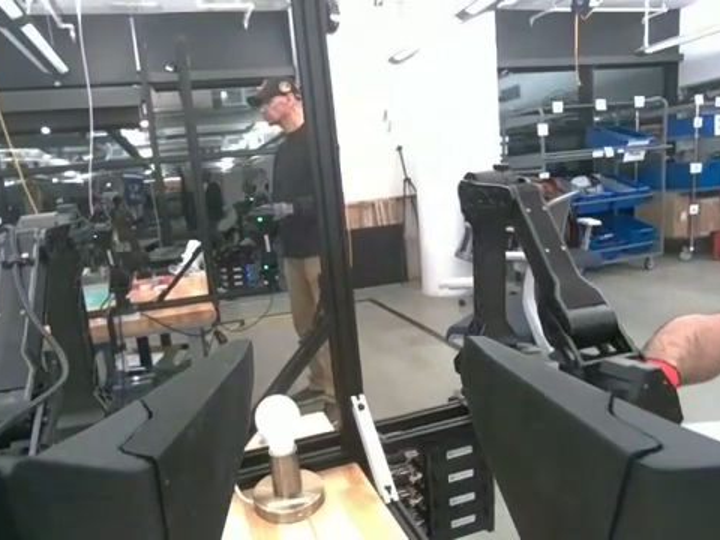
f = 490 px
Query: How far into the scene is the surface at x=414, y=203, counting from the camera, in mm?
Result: 5310 millimetres
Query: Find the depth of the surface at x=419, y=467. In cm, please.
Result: 80.9 centimetres
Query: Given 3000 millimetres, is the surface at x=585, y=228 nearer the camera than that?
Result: no
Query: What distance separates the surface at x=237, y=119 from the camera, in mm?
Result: 4531 millimetres
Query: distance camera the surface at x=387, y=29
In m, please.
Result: 4.930 metres
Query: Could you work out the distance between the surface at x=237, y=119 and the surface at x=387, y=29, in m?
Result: 1.790 metres
